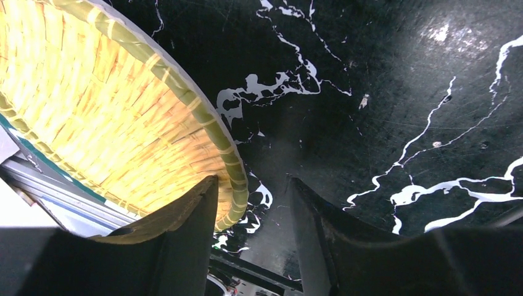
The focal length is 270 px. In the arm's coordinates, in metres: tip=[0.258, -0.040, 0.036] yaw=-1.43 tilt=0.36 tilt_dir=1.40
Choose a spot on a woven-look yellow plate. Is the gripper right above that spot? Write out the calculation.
Woven-look yellow plate: pixel (102, 101)
Where the gripper would land: (252, 182)
Gap right in the picture ≈ -0.092 m
Gap up in the picture ≈ 0.031 m
Picture right, in the arm's axes = (cos(yaw), sin(yaw)) = (cos(-1.43), sin(-1.43)) = (0.140, -0.990)
Picture up, in the arm's axes = (-sin(yaw), cos(yaw)) = (0.990, 0.140)
Move = gap right * picture right + gap up * picture up = -0.092 * (0.140, -0.990) + 0.031 * (0.990, 0.140) = (0.018, 0.095) m
Goal = tip + move = (0.258, -0.040) + (0.018, 0.095) = (0.276, 0.055) m
Length of the move = sqrt(0.018^2 + 0.095^2) = 0.097 m
Lined up (within 0.02 m)? 0.097 >= 0.02, so no
